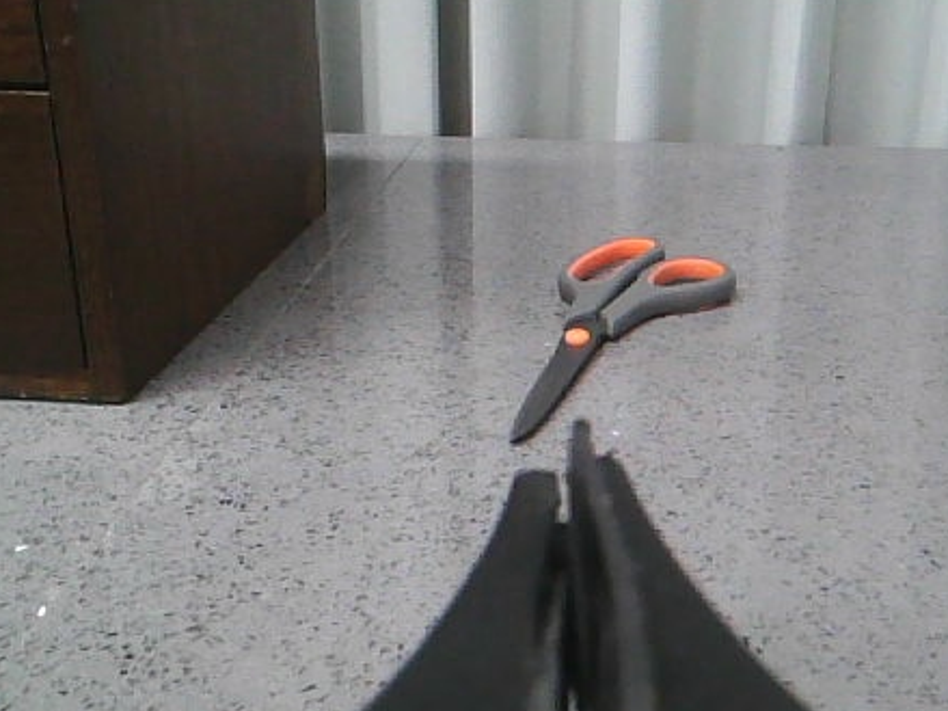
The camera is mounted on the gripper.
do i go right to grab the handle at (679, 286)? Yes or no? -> yes
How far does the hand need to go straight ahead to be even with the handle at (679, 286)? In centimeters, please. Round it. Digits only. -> 35
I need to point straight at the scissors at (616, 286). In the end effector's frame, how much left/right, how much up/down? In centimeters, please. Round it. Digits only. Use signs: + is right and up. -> (2, -11)
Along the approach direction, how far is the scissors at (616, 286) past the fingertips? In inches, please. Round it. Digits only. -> 14
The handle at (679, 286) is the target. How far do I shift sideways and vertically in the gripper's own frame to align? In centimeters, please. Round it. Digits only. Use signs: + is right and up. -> (5, -11)
